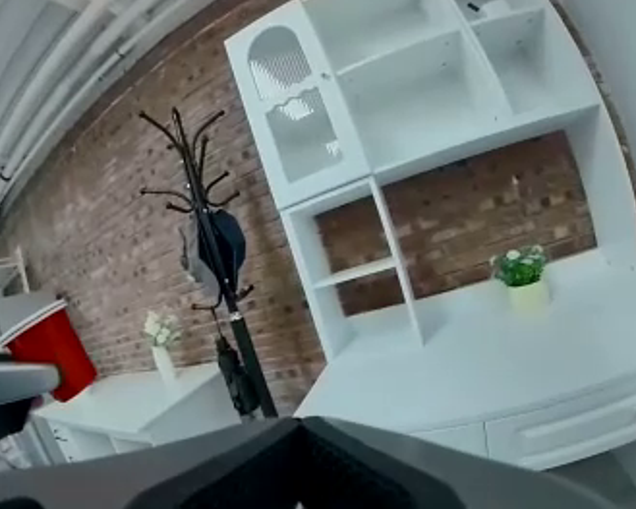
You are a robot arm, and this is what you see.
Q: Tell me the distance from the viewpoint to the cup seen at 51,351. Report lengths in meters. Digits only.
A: 0.188
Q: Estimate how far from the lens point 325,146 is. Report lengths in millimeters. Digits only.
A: 825
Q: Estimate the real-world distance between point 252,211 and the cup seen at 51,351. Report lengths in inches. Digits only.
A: 44.0
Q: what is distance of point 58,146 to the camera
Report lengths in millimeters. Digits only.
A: 1719
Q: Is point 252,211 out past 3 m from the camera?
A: no
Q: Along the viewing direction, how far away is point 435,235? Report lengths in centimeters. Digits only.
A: 106.0
